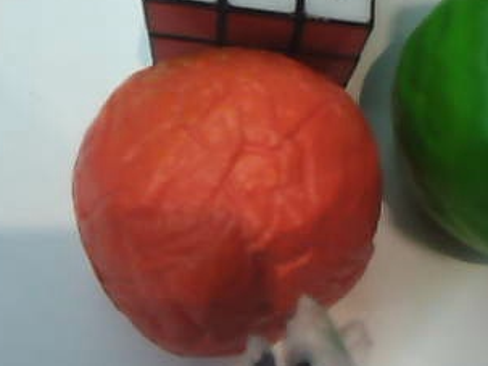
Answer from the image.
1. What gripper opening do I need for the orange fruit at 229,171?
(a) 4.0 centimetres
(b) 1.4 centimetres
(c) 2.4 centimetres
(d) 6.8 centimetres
(d)
